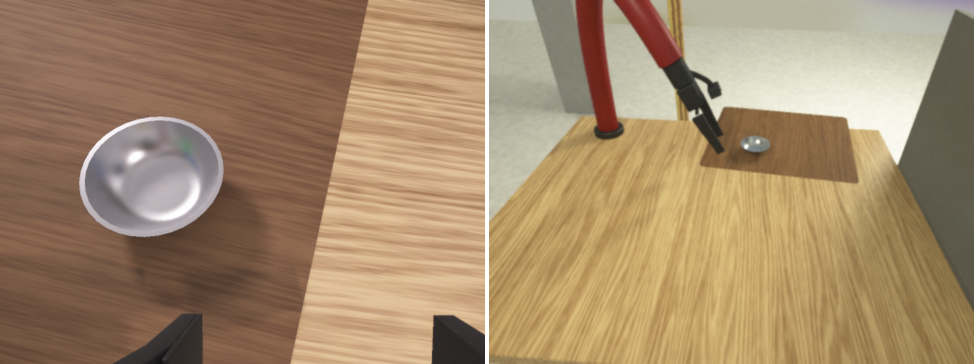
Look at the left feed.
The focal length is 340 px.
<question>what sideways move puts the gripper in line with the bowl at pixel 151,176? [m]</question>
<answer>0.104 m to the left</answer>
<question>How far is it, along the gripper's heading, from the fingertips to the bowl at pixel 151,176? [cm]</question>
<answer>11.6 cm</answer>
